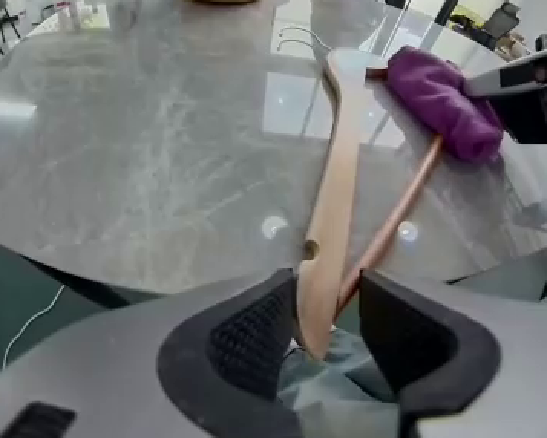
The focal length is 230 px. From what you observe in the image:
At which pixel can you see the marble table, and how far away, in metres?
(112, 134), 0.144 metres

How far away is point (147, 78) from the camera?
0.556ft

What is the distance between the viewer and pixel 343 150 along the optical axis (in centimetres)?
14.3

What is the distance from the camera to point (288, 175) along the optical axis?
0.143 m

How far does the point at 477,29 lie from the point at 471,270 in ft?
11.096

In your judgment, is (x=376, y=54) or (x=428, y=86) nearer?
(x=428, y=86)

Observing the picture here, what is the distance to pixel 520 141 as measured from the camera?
0.157 metres

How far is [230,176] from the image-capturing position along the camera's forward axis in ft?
0.457

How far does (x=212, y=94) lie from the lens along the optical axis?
0.550 ft

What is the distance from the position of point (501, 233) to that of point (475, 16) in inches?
167.28

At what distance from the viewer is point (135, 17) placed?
21.8cm

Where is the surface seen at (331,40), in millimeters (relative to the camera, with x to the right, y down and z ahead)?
(68, -230, 233)

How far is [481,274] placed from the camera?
0.126 m

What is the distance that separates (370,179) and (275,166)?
0.066m

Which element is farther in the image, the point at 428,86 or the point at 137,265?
the point at 428,86

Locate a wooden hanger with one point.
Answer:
[334, 172]

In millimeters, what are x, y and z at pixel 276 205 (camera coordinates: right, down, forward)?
(2, -7, 134)

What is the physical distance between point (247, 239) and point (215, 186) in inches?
1.48

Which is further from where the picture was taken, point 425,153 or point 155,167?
point 425,153
